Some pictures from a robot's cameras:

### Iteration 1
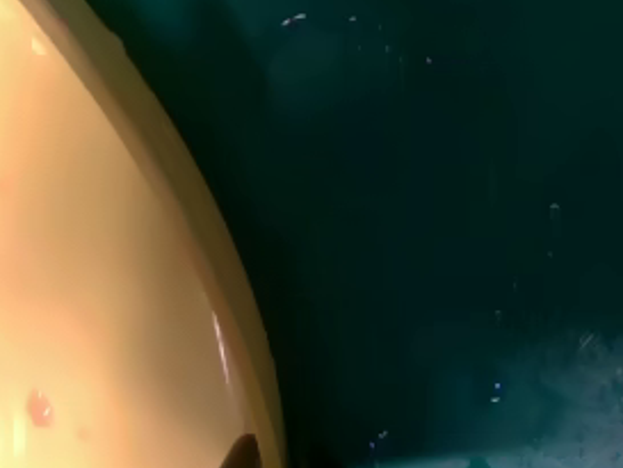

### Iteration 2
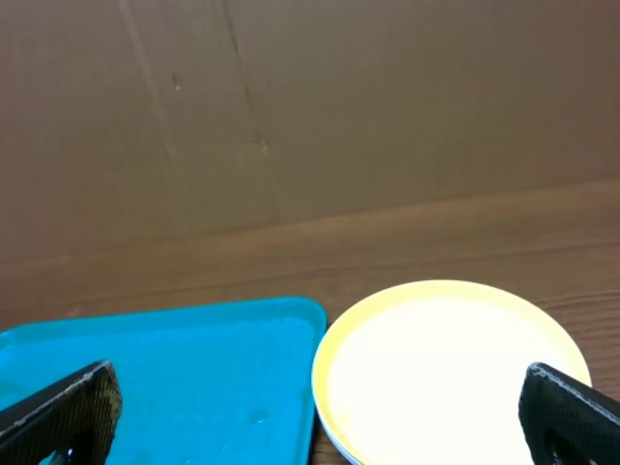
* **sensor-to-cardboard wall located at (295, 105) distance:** 58.1 cm
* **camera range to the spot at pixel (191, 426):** 32.7 cm
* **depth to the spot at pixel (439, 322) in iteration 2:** 35.0 cm
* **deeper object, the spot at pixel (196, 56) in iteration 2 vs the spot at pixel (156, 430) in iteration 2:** the spot at pixel (196, 56) in iteration 2
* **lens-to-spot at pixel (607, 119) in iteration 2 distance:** 52.5 cm
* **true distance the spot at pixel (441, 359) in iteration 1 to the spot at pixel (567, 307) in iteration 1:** 1.6 cm
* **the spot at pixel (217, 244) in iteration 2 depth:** 63.4 cm
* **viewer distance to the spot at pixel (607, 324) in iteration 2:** 32.7 cm
